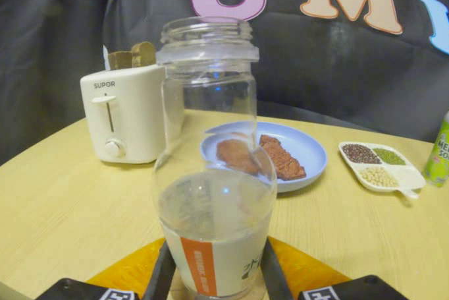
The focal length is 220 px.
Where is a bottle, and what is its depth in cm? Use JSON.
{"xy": [214, 169], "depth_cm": 8.5}
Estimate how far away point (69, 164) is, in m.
0.339
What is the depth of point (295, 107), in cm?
66.2
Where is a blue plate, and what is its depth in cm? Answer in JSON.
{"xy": [305, 149], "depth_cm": 34.9}
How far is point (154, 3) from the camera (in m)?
0.574
